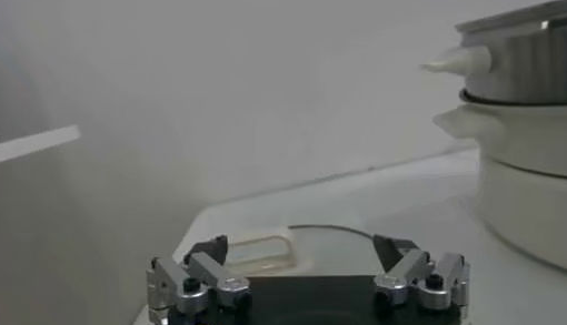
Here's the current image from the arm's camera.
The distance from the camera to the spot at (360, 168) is 68.8 cm.
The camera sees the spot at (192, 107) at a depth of 66.3 cm.
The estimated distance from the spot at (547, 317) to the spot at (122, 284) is 73.5 cm.
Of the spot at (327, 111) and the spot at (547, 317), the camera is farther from the spot at (327, 111).
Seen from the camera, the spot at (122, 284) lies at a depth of 76.0 cm.
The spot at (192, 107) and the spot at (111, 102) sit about 14.9 cm from each other.
